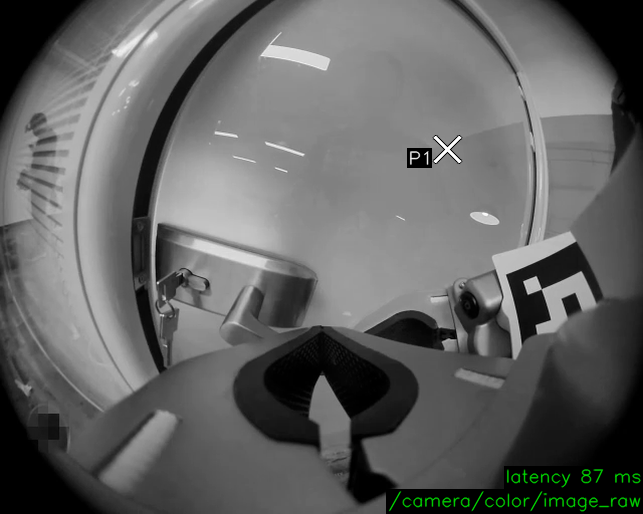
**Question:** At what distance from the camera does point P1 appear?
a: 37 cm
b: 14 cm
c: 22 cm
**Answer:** b

